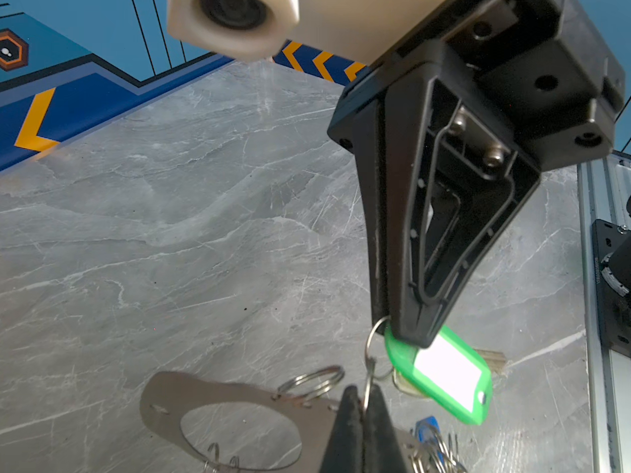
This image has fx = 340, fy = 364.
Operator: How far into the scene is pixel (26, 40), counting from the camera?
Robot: 48.1 centimetres
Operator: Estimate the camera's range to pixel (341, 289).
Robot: 37.3 centimetres
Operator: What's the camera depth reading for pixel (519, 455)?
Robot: 27.2 centimetres
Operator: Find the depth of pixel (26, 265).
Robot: 39.3 centimetres
